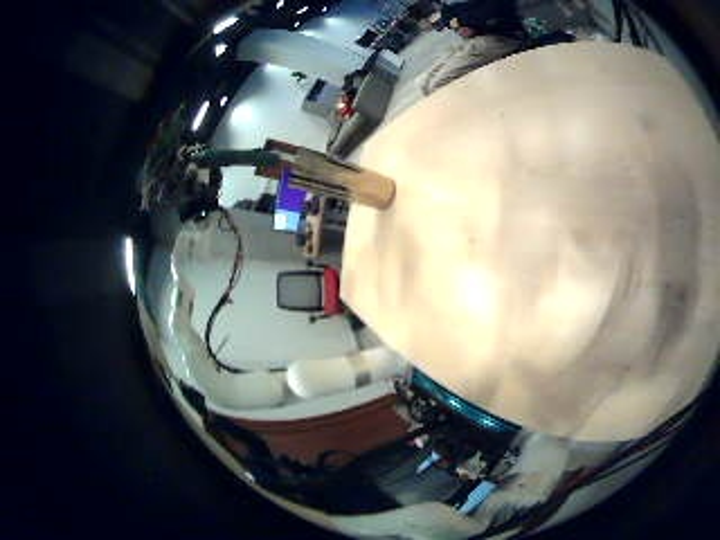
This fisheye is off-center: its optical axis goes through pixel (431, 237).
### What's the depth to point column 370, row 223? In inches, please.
about 22.2 in

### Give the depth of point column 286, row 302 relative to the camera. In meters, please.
about 1.352 m

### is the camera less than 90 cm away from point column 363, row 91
nope

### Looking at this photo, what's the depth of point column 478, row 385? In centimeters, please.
about 23.2 cm

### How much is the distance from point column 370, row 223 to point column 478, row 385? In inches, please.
about 21.4 in

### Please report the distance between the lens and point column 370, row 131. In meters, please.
about 2.569 m

